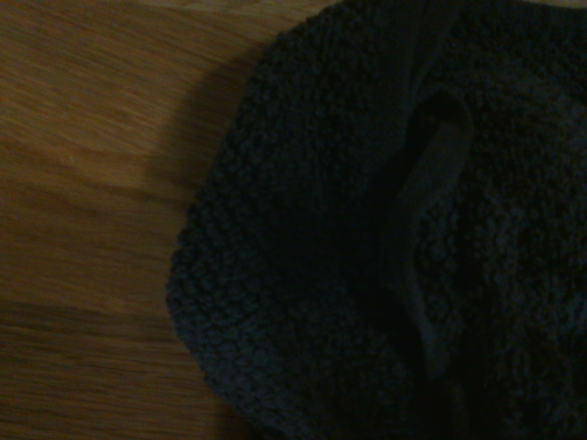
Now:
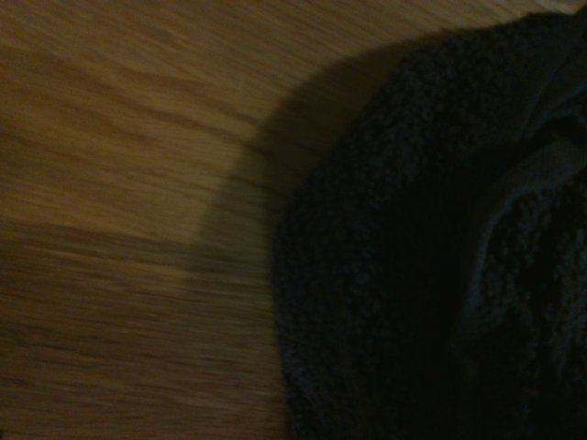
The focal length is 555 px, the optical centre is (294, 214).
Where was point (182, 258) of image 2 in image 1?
[131, 330]
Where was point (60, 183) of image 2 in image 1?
[18, 260]
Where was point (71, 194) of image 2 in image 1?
[28, 270]
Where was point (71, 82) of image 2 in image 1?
[33, 165]
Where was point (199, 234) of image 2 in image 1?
[148, 305]
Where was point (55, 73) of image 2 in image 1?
[19, 158]
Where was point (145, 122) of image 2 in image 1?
[99, 198]
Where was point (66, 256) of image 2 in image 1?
[21, 330]
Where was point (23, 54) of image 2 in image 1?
out of view
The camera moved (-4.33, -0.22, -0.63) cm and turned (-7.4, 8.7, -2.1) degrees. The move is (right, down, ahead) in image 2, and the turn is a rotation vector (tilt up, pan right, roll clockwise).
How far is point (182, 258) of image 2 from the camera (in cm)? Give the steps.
Same point in image 1: (131, 330)
Lens distortion: small
Corrected for the turn = (131, 330) rotated by (7.4, -8.7, 2.1) degrees = (35, 253)
Disparity in x = 35 - 182 = -147 px
Pixels from centre = 35 - 294 = -259 px
Depth = (focal length · move right - pixels from centre · move ahead) / disparity = (555 · (-4.33) - (-259) · (-0.63)) / (-147) = (-2403.15 - 163.17) / (-147) = -2566.32 / (-147) = 17.5 cm
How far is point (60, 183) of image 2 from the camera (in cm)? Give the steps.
Same point in image 1: (18, 260)
Lens distortion: small
Corrected for the turn = (18, 260) rotated by (7.4, -8.7, 2.1) degrees = (-97, 176)
Disparity in x = -97 - 60 = -157 px
Pixels from centre = -97 - 294 = -391 px
Depth = (focal length · move right - pixels from centre · move ahead) / disparity = (555 · (-4.33) - (-391) · (-0.63)) / (-157) = (-2403.15 - 246.33) / (-157) = -2649.48 / (-157) = 16.9 cm
